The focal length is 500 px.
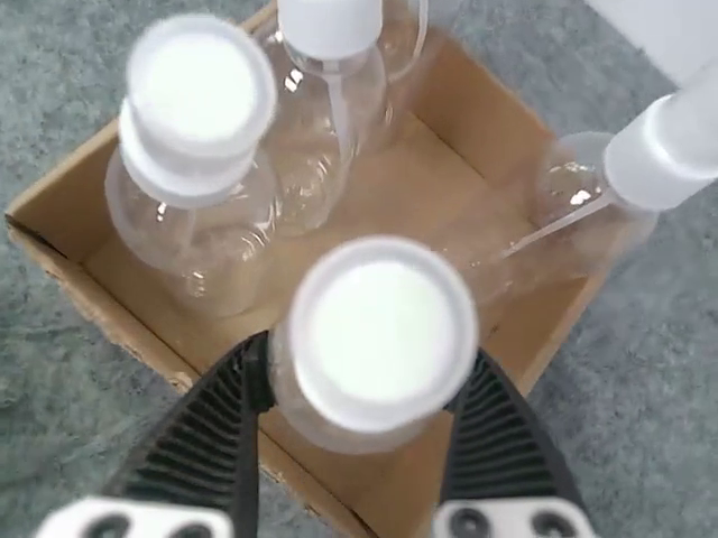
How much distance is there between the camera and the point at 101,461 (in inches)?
8.06

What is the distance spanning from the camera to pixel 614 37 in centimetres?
33.4

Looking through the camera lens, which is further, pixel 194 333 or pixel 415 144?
pixel 415 144

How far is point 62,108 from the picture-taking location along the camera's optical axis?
0.801 feet

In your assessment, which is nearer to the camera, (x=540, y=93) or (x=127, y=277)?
(x=127, y=277)

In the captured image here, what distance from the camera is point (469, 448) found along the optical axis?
0.094 m

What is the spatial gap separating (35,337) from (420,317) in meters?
0.195

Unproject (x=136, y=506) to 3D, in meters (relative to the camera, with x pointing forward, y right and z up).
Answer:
(0.077, -0.035, -0.036)

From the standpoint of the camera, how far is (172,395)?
21.6 centimetres

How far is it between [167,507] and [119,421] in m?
0.153

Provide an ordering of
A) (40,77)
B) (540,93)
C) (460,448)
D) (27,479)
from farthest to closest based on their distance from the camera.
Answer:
(540,93)
(40,77)
(27,479)
(460,448)

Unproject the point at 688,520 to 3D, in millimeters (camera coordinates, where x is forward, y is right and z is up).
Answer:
(254, 161, -127)

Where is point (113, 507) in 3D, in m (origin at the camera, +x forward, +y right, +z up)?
(0.076, -0.039, -0.036)

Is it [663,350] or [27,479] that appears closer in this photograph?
[27,479]

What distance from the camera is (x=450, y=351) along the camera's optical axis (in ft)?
0.277

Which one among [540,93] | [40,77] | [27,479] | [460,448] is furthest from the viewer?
[540,93]

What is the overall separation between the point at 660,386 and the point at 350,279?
9.89 inches

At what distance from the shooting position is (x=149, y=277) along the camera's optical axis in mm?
226

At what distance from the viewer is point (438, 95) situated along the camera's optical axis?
261 millimetres

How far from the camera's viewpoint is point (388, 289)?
0.085 metres

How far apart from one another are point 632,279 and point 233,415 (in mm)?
256

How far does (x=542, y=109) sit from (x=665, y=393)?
0.177 m
